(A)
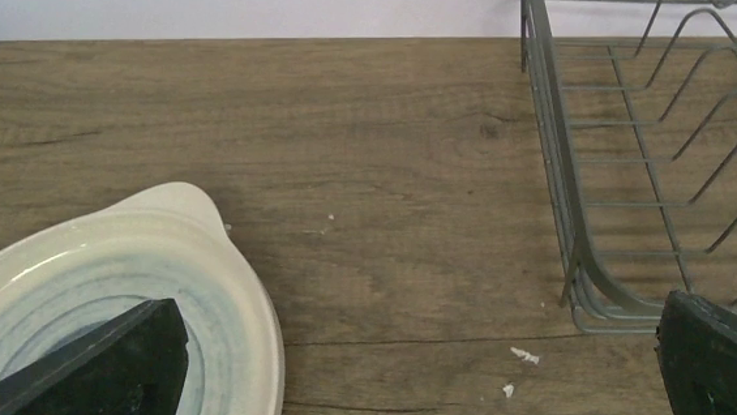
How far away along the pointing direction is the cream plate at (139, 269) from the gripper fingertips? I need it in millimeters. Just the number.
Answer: 148
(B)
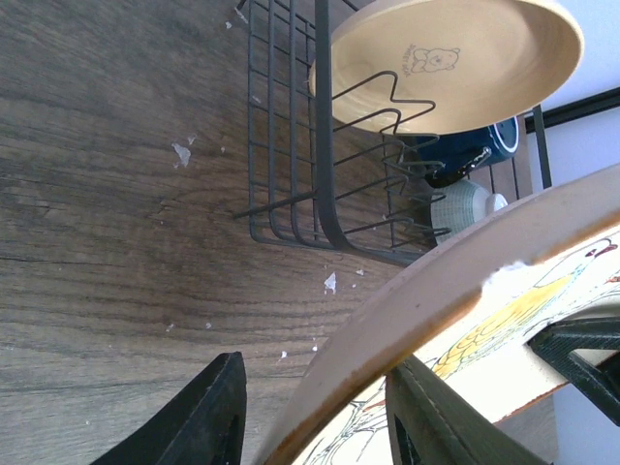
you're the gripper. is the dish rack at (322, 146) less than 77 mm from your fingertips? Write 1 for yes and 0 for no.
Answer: 0
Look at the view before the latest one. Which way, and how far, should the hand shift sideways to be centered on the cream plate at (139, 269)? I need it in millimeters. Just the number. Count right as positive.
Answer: -152
